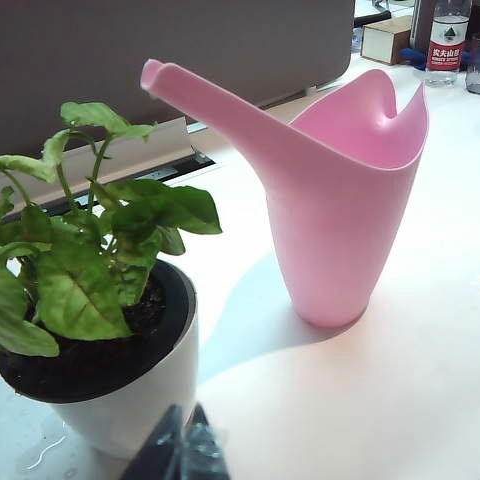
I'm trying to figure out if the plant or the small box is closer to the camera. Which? The plant.
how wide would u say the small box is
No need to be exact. 11 cm.
